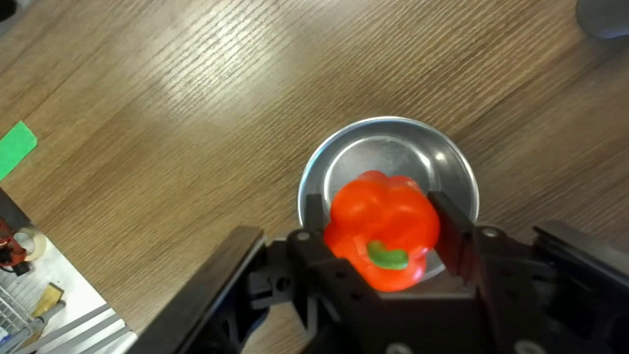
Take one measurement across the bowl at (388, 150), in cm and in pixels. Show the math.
Physical size: about 11.0 cm
Edges: (303, 171), (470, 168)
Size in pixels = sqrt((470 - 303)^2 + (171 - 168)^2) = 167 px
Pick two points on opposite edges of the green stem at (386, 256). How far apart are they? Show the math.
Physical size: about 1.6 cm
Edges: (367, 249), (407, 264)
Size in pixels = sqrt((407 - 367)^2 + (264 - 249)^2) = 43 px
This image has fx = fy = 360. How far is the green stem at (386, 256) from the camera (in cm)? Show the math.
Depth = focal length * physical size / size in pixels = 360 * 1.6 / 43 = 13.4 cm
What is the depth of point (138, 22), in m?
0.282
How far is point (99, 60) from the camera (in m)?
0.291
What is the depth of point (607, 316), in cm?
9.7
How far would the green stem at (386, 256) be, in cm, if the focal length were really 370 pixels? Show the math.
Depth = focal length * physical size / size in pixels = 370 * 1.6 / 43 = 13.8 cm
